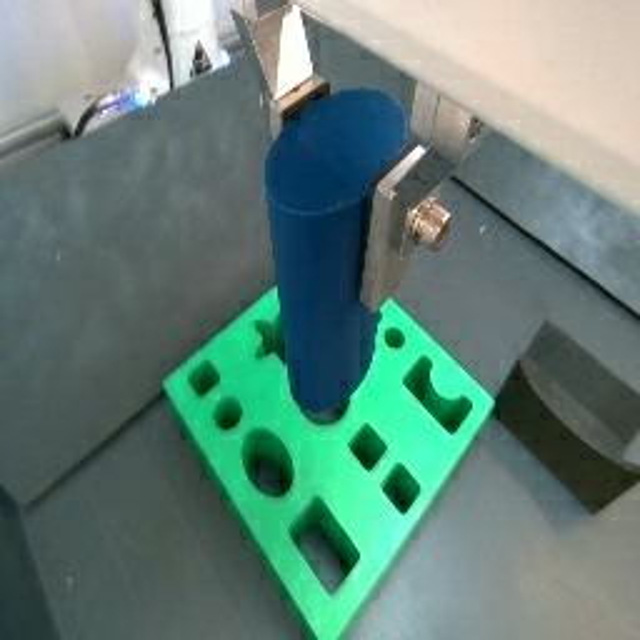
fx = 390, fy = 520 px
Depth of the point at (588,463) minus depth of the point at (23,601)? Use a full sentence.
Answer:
In this image, the point at (588,463) is behind the point at (23,601) by roughly 0.05 m.
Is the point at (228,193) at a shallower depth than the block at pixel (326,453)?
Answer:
No.
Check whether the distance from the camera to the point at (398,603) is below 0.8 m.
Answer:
Yes.
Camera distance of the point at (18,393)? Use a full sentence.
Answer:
The z-distance from the camera to the point at (18,393) is 0.33 m.
